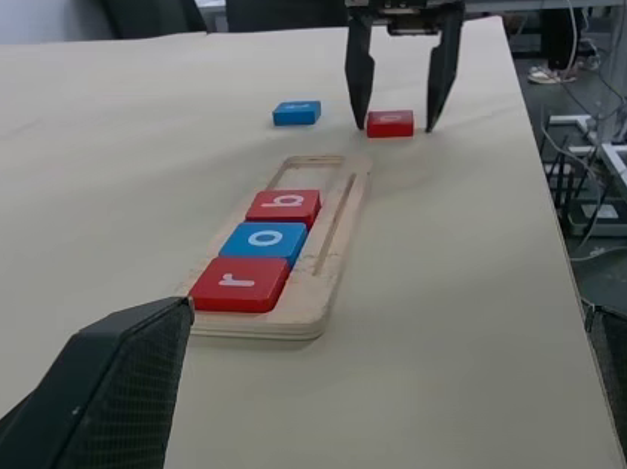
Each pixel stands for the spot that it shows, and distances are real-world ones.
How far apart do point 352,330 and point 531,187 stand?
150 millimetres

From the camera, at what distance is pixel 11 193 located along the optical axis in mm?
367

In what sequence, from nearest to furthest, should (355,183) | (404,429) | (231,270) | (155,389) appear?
1. (155,389)
2. (404,429)
3. (231,270)
4. (355,183)

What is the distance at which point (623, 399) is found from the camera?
8.7 centimetres

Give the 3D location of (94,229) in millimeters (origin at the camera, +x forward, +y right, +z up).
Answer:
(305, -111, 2)

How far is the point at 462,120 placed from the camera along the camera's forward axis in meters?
0.41

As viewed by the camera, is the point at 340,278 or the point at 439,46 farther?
the point at 439,46

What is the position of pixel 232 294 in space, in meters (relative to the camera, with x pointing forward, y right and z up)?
(0.207, -0.028, -0.022)

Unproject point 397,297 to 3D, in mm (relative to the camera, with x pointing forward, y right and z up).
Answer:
(223, 32, -25)

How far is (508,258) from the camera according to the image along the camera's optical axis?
0.787ft

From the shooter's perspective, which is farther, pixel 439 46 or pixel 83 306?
pixel 439 46

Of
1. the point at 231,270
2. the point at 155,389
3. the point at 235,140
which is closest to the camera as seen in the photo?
the point at 155,389

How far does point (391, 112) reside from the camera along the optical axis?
1.312 feet

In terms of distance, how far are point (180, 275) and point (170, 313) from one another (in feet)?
0.57

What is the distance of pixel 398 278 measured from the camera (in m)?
0.24

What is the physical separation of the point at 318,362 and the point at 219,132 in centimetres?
28.0

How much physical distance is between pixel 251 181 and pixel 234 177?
0.60 inches

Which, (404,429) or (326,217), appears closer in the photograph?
(404,429)

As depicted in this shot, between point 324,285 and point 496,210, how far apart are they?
11.1 cm

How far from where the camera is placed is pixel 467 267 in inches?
9.34

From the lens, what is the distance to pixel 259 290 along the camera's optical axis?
0.21 metres

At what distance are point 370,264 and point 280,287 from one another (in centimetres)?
4.9

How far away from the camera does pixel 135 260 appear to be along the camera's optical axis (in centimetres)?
27.2
